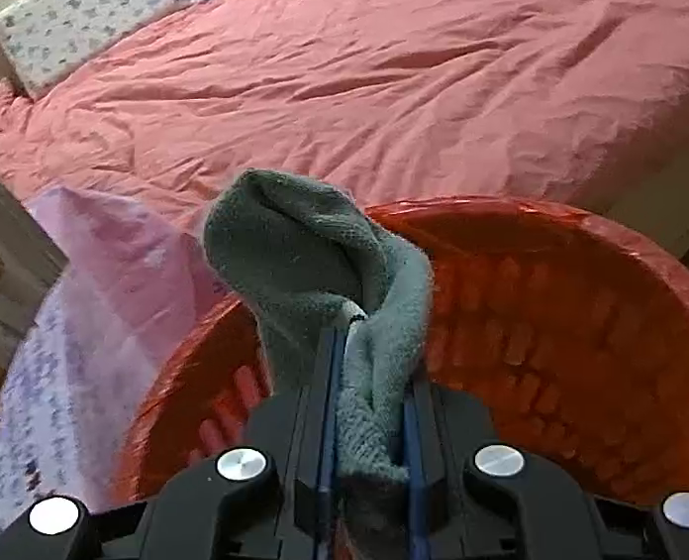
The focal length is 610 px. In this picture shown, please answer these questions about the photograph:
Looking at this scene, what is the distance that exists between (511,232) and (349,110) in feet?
2.46

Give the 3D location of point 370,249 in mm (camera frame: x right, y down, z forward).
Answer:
(5, -6, 126)

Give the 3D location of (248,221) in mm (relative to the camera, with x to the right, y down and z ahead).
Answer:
(-21, -12, 131)

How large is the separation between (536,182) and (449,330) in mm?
406

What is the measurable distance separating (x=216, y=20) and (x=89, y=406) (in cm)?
164.1

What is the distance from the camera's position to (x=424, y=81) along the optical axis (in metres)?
0.97

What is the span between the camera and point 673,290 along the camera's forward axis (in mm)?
222

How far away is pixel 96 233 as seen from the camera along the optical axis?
522mm

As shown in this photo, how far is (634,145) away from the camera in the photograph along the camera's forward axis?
0.72 metres

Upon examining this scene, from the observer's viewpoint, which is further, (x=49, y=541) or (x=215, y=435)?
(x=215, y=435)

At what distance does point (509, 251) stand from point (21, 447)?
279mm

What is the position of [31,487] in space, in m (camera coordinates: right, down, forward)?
(-0.155, 0.107, 0.264)

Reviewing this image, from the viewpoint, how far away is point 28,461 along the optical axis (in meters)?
0.28

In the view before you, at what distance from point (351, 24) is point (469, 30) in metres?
0.35

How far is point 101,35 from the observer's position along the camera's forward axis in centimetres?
183.3

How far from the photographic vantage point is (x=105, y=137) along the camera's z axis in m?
1.30

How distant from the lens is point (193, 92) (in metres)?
1.32

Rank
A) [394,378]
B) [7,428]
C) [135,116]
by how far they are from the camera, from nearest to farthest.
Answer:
[394,378] → [7,428] → [135,116]

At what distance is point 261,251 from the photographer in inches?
5.19

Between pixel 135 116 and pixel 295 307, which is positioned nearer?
pixel 295 307

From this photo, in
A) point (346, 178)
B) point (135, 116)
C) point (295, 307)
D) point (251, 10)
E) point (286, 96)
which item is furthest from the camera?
point (251, 10)

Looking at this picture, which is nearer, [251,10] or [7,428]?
[7,428]

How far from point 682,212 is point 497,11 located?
52.2 centimetres
